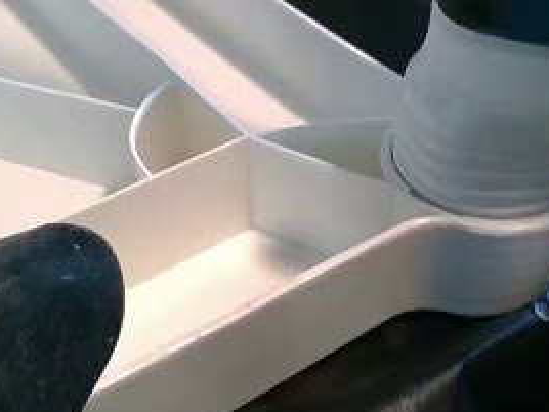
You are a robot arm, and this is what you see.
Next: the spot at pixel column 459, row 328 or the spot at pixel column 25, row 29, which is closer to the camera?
Should be the spot at pixel column 459, row 328.
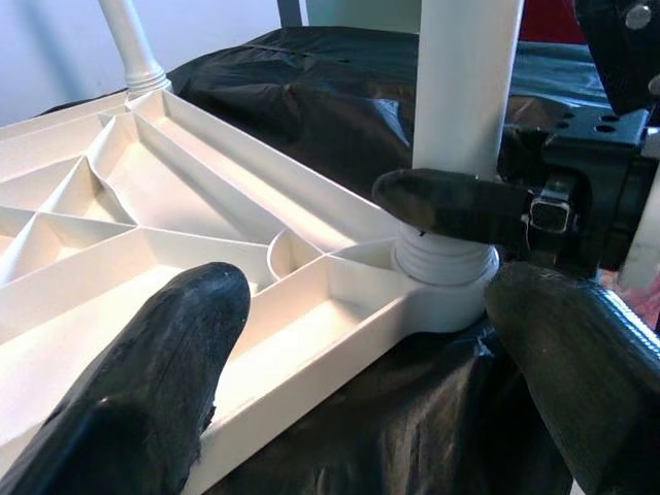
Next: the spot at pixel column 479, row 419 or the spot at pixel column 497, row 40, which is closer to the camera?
Should be the spot at pixel column 497, row 40.
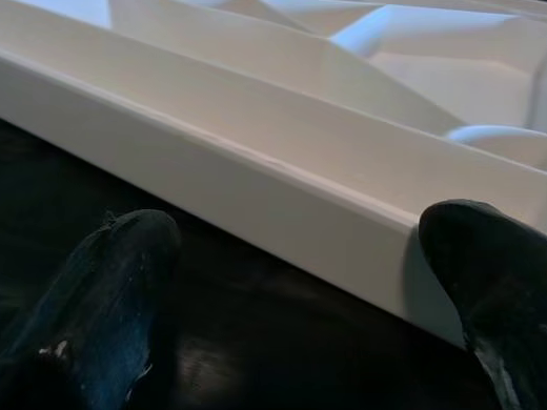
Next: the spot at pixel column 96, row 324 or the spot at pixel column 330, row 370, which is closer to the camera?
Should be the spot at pixel column 96, row 324.
